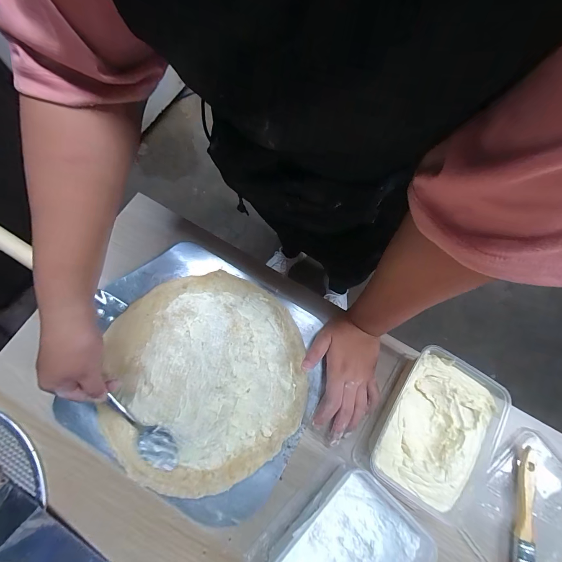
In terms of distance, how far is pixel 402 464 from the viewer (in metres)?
0.33

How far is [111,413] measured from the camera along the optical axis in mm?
380

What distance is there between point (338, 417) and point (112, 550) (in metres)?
0.31

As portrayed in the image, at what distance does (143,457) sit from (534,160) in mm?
468

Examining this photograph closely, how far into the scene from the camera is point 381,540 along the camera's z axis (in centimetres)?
32.8

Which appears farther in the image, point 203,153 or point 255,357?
point 203,153

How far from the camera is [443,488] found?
327 millimetres

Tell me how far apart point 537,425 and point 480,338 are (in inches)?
33.31

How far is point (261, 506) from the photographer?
0.36m

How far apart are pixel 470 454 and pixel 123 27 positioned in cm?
54.5

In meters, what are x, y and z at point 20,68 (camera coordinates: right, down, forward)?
(-0.209, -0.171, 0.228)

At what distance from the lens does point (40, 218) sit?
0.27 m

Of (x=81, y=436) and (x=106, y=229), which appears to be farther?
(x=81, y=436)

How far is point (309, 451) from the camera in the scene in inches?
15.14

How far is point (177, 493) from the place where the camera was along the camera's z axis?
35.1cm

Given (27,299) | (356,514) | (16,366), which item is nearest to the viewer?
(356,514)

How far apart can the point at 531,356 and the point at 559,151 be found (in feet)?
5.45

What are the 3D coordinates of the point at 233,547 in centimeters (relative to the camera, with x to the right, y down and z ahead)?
(-5.8, 32.7, 35.0)

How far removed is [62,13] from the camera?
200 millimetres

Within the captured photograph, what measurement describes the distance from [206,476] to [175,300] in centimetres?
23.4

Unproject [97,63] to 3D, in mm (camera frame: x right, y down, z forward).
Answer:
(-147, -174, 228)

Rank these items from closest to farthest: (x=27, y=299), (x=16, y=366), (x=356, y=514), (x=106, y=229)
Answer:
1. (x=106, y=229)
2. (x=356, y=514)
3. (x=16, y=366)
4. (x=27, y=299)
